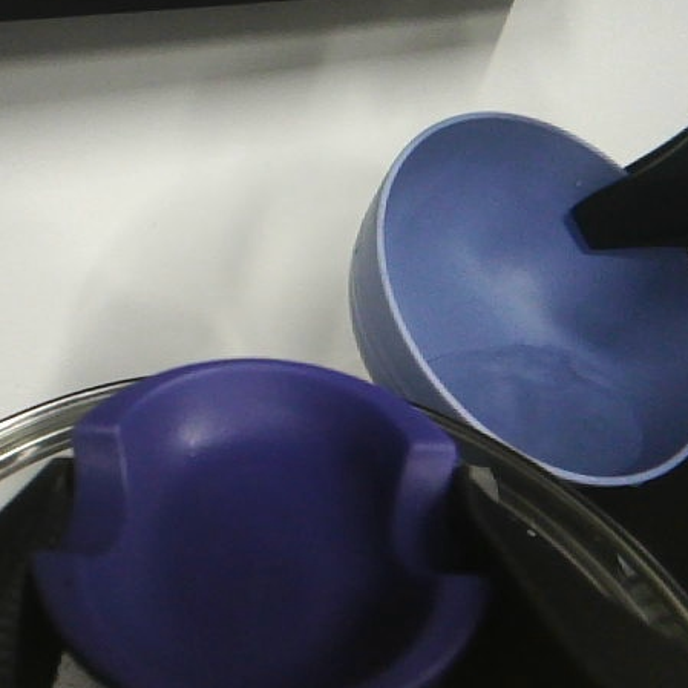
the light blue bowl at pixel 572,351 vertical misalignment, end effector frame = Down: 0.06 m.
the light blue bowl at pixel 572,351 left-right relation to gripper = Right.
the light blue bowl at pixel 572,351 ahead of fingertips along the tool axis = 0.19 m.
